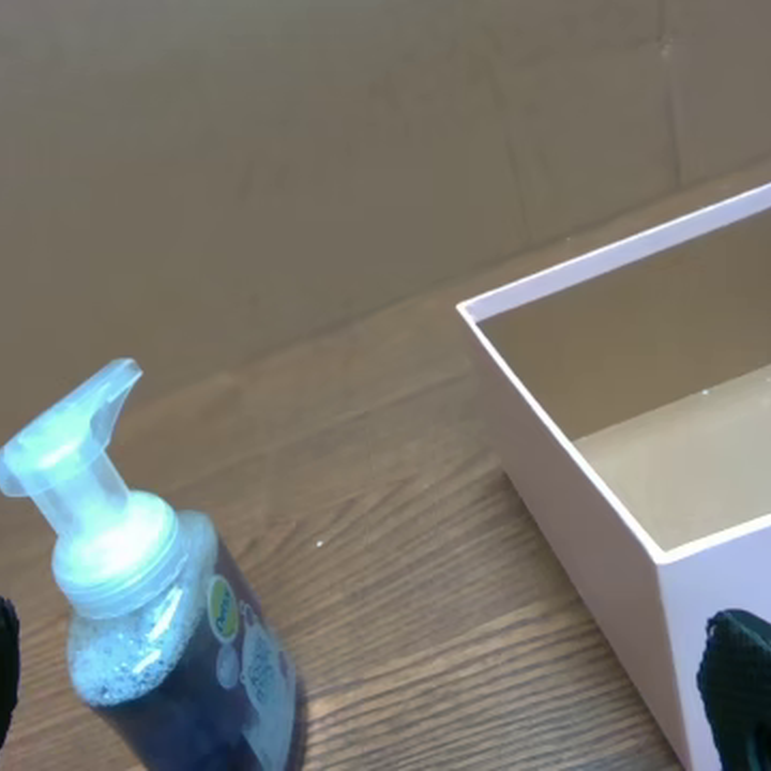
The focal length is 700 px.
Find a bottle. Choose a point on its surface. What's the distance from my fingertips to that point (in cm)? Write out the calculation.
Where the fingertips would meet: at (359, 633), depth: about 9.5 cm
Bottle: at (180, 667), depth: about 21.3 cm
Ahead = object depth - fingertip depth = 21.3 - 9.5 = 11.8 cm
Right of the fingertips: about -5.6 cm
Down from the fingertips: about 5.2 cm
Straight-line distance = sqrt(ahead^2 + right^2 + down^2) = sqrt(11.8^2 + (-5.6)^2 + 5.2^2) = 14.1 cm
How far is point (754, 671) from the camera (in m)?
0.084
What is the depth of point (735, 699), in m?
0.088
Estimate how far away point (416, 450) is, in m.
0.424
